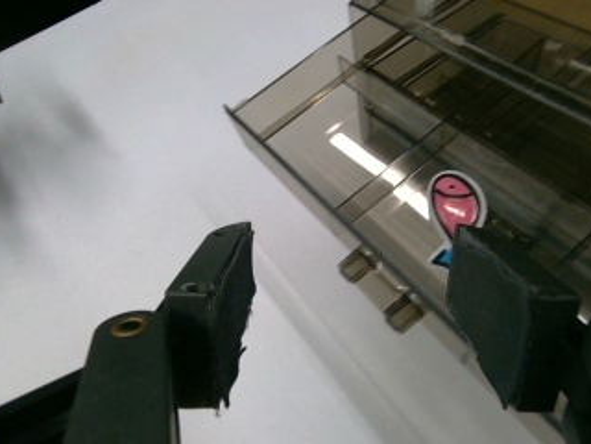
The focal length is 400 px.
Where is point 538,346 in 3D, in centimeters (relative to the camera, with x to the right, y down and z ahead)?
(4.2, 2.2, 6.8)

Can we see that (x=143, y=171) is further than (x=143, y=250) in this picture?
Yes

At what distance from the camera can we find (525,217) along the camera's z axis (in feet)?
0.620

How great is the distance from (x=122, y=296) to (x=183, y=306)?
21.9 cm

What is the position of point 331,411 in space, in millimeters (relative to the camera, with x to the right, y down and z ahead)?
(18, 94, 199)

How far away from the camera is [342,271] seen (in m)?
0.151

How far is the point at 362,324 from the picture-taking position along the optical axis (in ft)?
0.717

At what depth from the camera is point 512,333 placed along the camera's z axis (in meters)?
0.072

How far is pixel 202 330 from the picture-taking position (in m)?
0.070

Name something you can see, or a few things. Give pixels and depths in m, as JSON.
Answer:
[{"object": "pink fish sticker", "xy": [455, 202], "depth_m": 0.165}]

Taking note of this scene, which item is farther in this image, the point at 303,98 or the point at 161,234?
the point at 161,234

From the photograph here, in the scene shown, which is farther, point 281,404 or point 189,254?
point 189,254

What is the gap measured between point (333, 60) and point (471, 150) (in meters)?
0.086

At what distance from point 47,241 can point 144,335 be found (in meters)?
0.292

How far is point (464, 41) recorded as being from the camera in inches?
6.68

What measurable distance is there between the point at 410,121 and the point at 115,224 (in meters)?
0.220

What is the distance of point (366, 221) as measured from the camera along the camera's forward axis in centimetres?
25.4

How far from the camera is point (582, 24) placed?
228 mm
